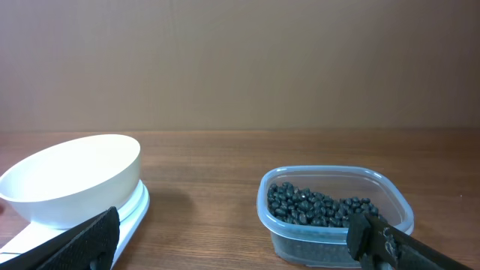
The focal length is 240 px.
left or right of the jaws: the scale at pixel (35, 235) It's left for the scale at pixel (35, 235).
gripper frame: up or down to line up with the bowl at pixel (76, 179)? Move the gripper down.
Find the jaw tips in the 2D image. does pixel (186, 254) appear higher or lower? Pixel (186, 254) is lower in the 2D image.
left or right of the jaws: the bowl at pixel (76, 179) It's left for the bowl at pixel (76, 179).
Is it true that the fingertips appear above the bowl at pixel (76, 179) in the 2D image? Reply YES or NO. NO.
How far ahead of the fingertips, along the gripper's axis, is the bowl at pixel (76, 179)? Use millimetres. 232 millimetres ahead.
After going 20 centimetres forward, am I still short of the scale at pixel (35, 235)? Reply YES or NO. NO.
